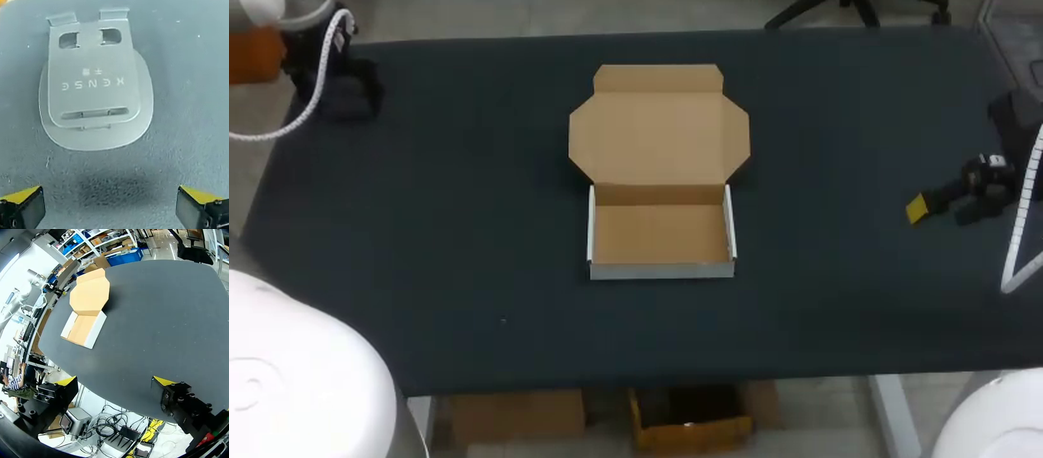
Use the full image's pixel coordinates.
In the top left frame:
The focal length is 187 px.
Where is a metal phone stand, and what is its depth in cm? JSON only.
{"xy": [95, 89], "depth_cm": 11.6}
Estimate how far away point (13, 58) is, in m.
0.14
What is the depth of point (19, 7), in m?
0.15
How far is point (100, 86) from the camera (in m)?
0.12
